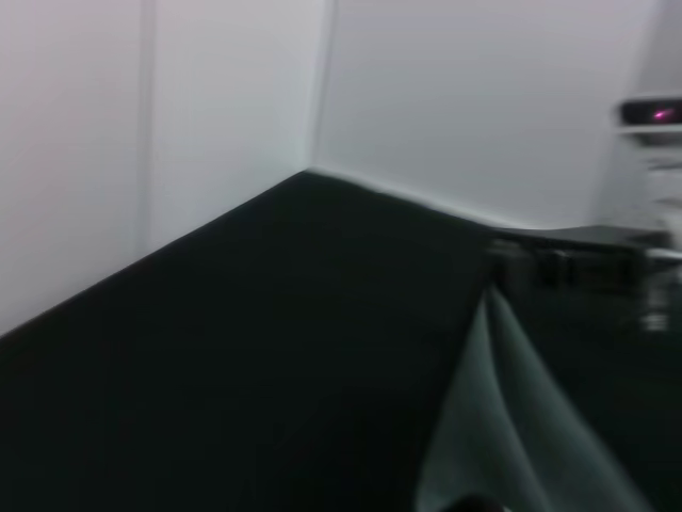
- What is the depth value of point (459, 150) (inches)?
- 34.8in.
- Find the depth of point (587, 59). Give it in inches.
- 31.5in.
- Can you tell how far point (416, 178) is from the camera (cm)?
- 91.6cm.
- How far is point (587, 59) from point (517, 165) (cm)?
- 15.3cm.
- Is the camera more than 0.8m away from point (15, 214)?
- No.
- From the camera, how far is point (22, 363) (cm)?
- 45.5cm.
